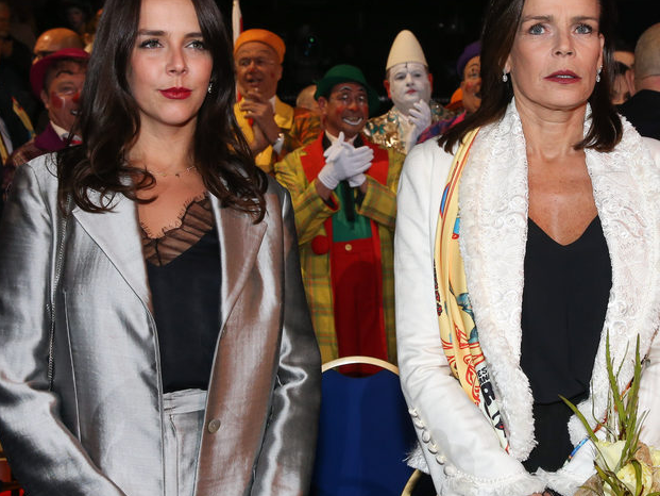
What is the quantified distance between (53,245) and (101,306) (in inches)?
5.9

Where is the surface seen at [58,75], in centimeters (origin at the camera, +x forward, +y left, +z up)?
(421, 117, 74)

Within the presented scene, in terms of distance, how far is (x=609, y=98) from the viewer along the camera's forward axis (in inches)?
79.7

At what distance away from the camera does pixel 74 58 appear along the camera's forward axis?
13.7 ft

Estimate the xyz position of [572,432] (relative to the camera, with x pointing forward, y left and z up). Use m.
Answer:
(1.78, -0.45, -0.35)

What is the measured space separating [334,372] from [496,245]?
1.11 meters

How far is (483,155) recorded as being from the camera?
6.30 feet

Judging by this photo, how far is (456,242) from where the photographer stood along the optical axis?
1858mm

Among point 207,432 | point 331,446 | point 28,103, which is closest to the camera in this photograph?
point 207,432

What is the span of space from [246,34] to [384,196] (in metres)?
1.63

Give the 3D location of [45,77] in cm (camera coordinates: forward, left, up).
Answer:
(428, 125, 75)

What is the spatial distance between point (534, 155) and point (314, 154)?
2337mm

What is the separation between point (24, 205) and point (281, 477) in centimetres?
69

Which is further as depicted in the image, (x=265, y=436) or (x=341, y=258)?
(x=341, y=258)

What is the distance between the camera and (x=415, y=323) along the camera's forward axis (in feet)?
6.10

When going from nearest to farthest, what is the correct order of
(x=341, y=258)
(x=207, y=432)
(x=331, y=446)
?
(x=207, y=432) → (x=331, y=446) → (x=341, y=258)

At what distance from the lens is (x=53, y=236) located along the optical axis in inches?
69.5

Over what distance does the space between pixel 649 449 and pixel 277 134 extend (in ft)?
10.6

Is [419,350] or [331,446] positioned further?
[331,446]

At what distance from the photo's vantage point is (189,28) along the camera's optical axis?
1901mm

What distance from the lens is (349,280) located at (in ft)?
13.7

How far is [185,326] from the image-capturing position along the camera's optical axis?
70.1 inches

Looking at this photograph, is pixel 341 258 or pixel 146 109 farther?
pixel 341 258
